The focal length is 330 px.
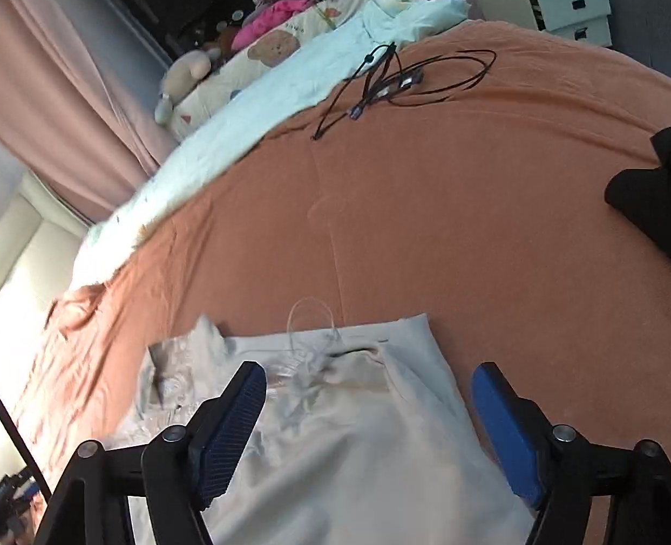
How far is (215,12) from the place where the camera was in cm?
136.2

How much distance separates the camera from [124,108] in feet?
4.056

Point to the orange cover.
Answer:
(481, 217)

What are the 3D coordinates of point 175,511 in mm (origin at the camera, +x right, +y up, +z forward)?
(-35, -49, 51)

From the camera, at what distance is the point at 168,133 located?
1.423 metres

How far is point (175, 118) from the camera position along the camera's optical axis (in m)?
1.402

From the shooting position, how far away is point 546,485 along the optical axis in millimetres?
54

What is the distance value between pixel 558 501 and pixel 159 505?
0.085 metres

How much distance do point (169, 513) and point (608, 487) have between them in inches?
4.08

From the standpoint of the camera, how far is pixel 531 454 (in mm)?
64

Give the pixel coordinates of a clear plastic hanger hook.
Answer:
[313,320]

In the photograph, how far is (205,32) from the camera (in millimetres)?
1407

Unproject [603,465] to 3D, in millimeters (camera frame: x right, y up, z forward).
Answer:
(66, -49, 54)

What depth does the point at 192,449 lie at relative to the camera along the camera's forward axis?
0.240 ft
